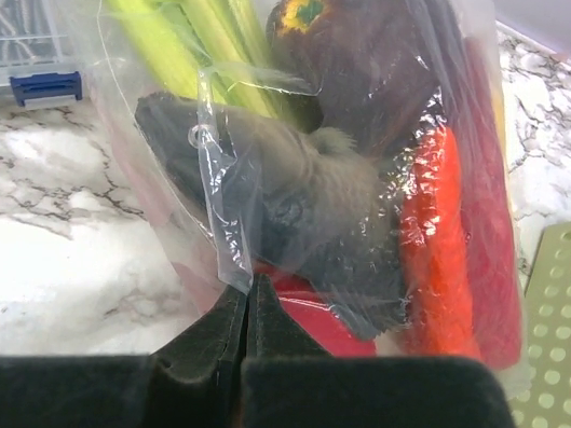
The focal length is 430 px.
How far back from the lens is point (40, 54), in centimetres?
The camera is separated from point (40, 54) by 17.0 centimeters.
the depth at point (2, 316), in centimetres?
Along the camera's viewing axis, point (2, 316) is 18.2 centimeters out.
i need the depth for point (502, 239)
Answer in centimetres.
Point (502, 239) sits 18.0 centimeters from the camera.
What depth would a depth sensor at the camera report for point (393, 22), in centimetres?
The estimated depth of point (393, 22) from the camera is 15.6 centimeters.
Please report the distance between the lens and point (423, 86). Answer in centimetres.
Relative to the camera, point (423, 86) sits at a depth of 15.2 centimeters.
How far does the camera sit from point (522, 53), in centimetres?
Relative to the camera, point (522, 53) sits at a depth of 36.1 centimeters.
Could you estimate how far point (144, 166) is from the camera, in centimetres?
From the viewpoint of this photo, point (144, 166) is 20.5 centimeters away.
